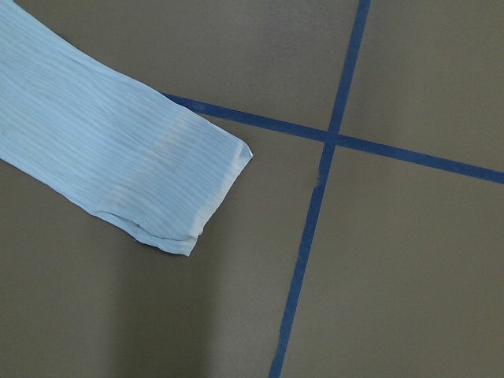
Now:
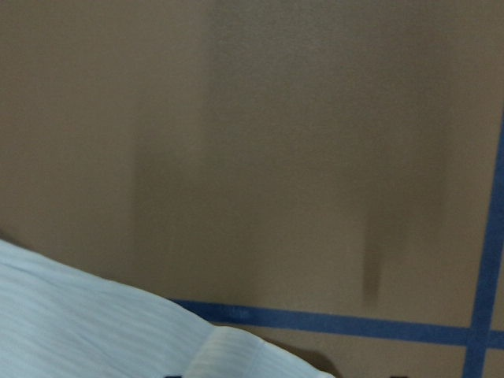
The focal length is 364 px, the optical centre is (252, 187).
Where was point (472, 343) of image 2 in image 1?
[328, 141]
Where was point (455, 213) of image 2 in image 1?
[326, 65]
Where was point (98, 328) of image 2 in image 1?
[116, 103]
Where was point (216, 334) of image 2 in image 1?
[184, 115]
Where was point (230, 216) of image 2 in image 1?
[202, 49]
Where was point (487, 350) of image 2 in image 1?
[336, 145]
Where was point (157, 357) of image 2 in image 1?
[147, 124]
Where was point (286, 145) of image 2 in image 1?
[239, 14]
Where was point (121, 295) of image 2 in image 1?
[133, 86]
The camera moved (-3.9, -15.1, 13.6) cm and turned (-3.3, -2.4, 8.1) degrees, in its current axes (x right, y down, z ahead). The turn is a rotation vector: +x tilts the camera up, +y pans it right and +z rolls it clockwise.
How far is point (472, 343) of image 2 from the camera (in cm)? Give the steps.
In image 1: (328, 141)
Lens distortion: small
With the camera's turn undone = (328, 141) rotated by (3.3, 2.4, -8.1) degrees = (336, 107)
Parallax in y = 107 - 343 = -236 px
Pixels from centre = 107 - 187 = -80 px
Depth = (focal length * move down - pixels from centre * move ahead) / parallax = (364 * (-15.1) - (-80) * 13.6) / (-236) = (-5496.4 - (-1088)) / (-236) = -4408.4 / (-236) = 18.7 cm
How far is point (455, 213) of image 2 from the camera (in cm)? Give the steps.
In image 1: (326, 65)
Lens distortion: small
With the camera's turn undone = (326, 65) rotated by (3.3, 2.4, -8.1) degrees = (324, 29)
Parallax in y = 29 - 213 = -184 px
Pixels from centre = 29 - 187 = -158 px
Depth = (focal length * move down - pixels from centre * move ahead) / parallax = (364 * (-15.1) - (-158) * 13.6) / (-184) = (-5496.4 - (-2148.8)) / (-184) = -3347.6 / (-184) = 18.2 cm
